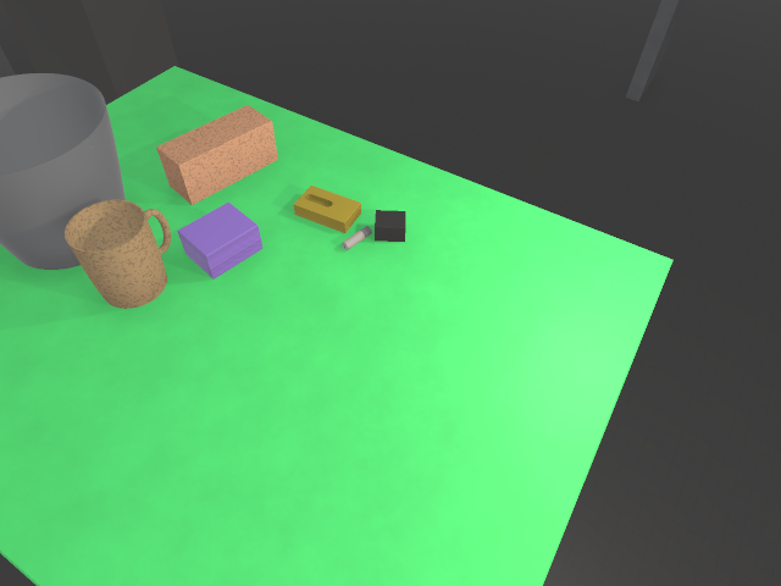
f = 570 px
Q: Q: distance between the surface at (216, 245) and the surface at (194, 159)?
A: about 16.8 cm
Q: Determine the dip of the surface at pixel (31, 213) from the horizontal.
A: about 81°
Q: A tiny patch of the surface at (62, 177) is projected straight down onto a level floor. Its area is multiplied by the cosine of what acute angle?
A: about 83°
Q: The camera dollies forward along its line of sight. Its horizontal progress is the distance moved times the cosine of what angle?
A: about 50°
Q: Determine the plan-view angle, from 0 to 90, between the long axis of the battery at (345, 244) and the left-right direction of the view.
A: about 46°
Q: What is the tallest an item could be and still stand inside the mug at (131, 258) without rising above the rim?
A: about 10.8 cm
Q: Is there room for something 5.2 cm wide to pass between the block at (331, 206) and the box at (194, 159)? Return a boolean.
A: true
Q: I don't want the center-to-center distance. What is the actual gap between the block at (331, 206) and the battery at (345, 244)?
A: about 1.8 cm
